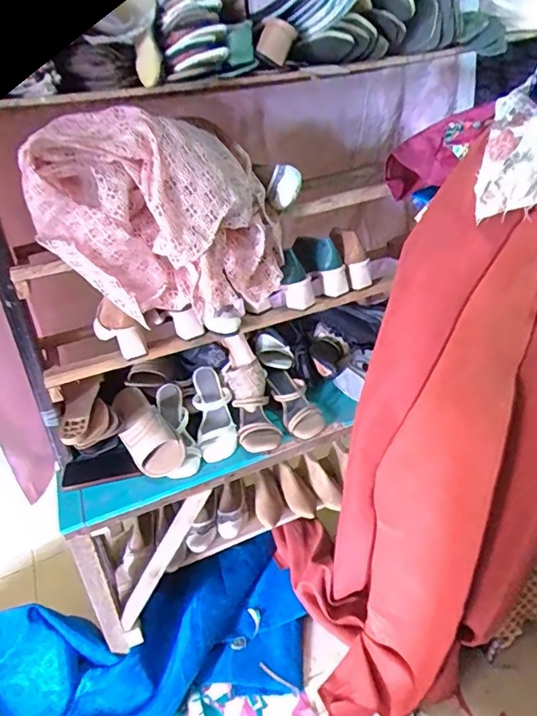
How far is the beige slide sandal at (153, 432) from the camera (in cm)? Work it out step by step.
Edges: (118, 392), (171, 472)
Physical size ≈ 20.6 cm
Size in the image = sqrt((171 - 118)^2 + (472 - 392)^2) = 96 px
Focal length ≈ 500 px
Distance from the camera = focal length * physical size / size in the image = 500 * 20.6 / 96 = 107.3 cm
